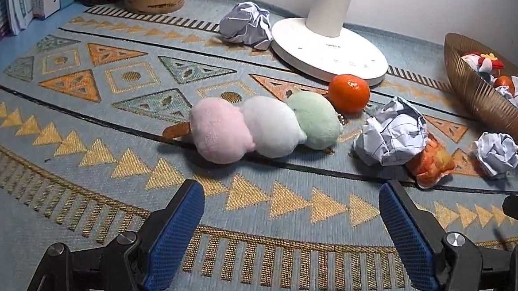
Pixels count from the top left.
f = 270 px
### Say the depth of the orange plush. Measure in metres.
about 0.202 m

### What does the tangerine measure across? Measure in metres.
about 0.040 m

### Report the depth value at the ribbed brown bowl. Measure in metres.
about 0.257 m

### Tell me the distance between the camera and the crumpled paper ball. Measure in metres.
about 0.189 m

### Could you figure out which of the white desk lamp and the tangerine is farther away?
the white desk lamp

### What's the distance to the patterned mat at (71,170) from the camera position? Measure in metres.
about 0.136 m

